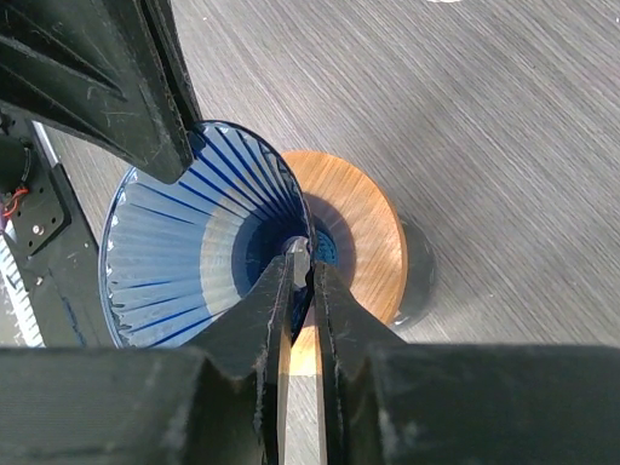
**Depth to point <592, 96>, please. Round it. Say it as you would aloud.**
Twelve inches

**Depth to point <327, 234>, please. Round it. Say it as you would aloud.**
Eight inches

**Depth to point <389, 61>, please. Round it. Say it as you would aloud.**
Fourteen inches

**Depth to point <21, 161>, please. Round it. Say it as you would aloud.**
Nineteen inches

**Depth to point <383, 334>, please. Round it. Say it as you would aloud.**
Three inches

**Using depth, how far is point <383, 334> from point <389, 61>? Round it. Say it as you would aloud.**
Twelve inches

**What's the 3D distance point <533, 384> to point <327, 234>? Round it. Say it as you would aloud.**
Seven inches

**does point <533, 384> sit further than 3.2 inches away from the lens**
No

